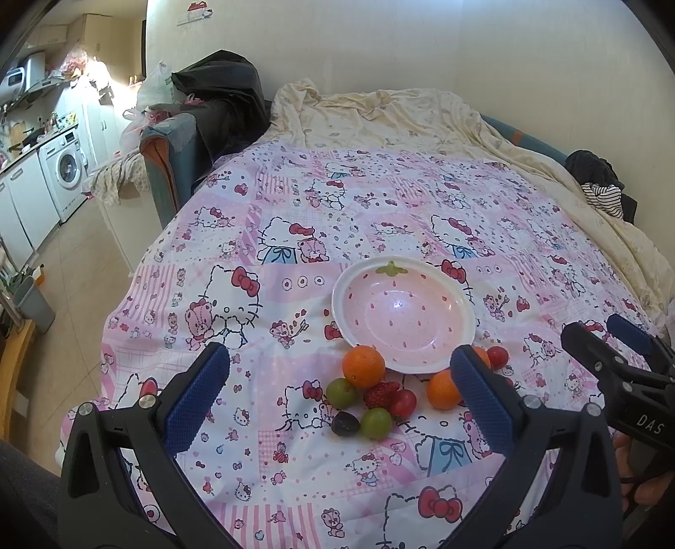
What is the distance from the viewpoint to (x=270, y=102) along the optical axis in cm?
115.7

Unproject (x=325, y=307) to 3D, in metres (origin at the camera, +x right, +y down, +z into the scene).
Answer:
(-0.019, 0.047, 0.335)

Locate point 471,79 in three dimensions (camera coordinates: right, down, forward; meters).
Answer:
(0.864, -1.255, 1.196)

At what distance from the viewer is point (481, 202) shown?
0.609 metres

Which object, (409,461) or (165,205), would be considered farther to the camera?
(165,205)

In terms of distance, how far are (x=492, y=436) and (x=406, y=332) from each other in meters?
0.275

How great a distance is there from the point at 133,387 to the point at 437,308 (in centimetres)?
40.8

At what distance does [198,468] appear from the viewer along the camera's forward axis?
0.526 ft

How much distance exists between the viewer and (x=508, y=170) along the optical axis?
0.849 m

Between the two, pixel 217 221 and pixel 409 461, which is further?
pixel 217 221

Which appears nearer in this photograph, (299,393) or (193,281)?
(299,393)

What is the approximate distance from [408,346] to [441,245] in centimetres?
21.8

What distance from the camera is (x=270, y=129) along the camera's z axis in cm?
104.4

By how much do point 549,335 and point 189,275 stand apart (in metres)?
0.550

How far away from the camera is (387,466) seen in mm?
179

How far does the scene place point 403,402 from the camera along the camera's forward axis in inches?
9.31

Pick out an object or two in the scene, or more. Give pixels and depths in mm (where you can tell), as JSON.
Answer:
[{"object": "washing machine", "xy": [68, 168]}, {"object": "dark plum", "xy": [345, 423], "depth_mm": 214}, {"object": "pink Hello Kitty blanket", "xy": [379, 202], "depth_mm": 555}, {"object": "strawberry", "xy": [380, 394], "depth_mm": 239}, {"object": "empty pink strawberry-pattern plate", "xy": [457, 335], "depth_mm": 317}]

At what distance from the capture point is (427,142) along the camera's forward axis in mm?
1073
